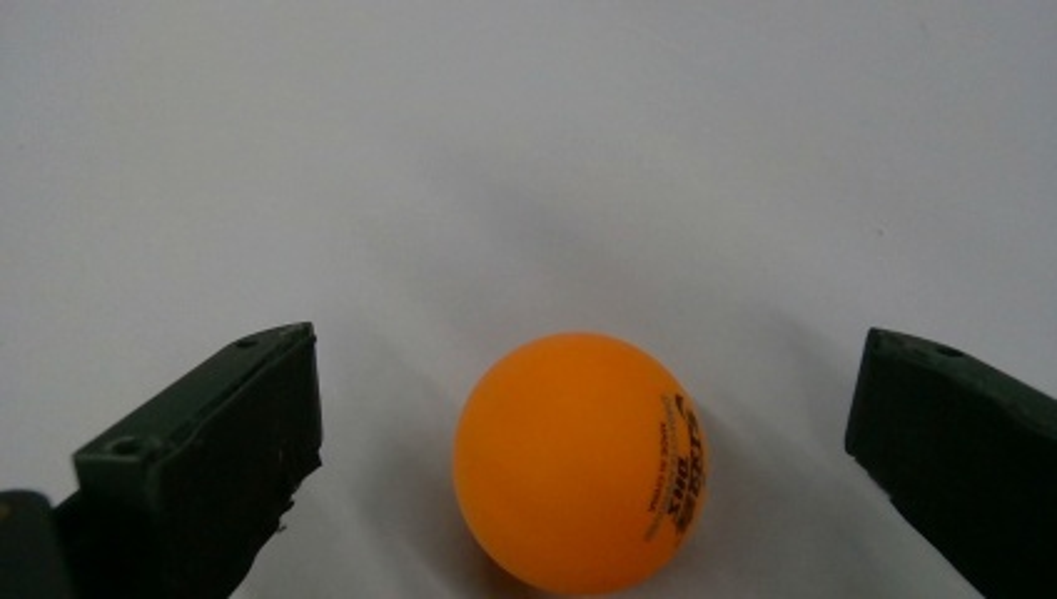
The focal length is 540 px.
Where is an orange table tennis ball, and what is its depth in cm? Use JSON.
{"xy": [582, 450], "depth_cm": 7.5}
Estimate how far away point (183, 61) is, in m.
0.165
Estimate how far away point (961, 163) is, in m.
0.139
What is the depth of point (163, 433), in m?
0.056
